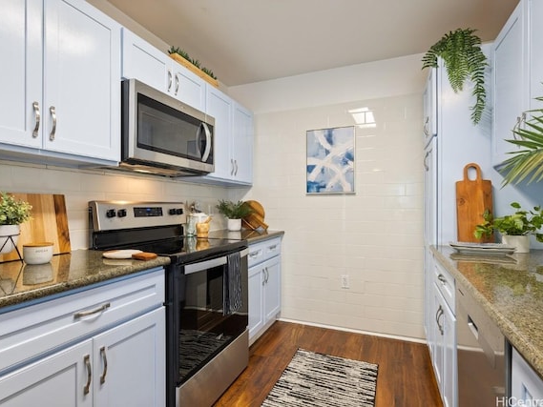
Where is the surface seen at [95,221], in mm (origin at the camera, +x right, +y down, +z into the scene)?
(-1037, 107, 1828)

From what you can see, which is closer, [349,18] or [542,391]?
[542,391]

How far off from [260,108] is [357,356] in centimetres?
252

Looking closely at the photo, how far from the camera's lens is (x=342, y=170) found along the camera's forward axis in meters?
2.96

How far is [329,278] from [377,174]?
1.08 metres

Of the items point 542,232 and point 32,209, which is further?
point 542,232

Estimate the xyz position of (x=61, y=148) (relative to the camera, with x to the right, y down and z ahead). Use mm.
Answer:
(-948, -250, 1397)

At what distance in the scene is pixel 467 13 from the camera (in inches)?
83.8

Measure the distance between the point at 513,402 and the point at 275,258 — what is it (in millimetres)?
2346

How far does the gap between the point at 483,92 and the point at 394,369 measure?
194 cm

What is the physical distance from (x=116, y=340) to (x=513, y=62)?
230 cm

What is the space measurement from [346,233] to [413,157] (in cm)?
89

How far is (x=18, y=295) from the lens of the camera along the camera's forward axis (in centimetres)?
94

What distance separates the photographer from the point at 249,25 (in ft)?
7.49

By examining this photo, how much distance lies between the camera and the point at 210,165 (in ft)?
7.79

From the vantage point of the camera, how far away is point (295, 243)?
314 cm

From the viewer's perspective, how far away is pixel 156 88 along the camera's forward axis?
6.34 feet

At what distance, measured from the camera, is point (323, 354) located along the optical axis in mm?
2462

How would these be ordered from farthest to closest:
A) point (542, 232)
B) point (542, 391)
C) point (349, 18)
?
1. point (349, 18)
2. point (542, 232)
3. point (542, 391)

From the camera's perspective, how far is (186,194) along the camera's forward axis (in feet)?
9.03

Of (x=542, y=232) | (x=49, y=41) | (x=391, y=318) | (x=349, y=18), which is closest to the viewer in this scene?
(x=49, y=41)

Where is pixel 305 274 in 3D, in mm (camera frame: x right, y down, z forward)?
(343, 713, 3098)
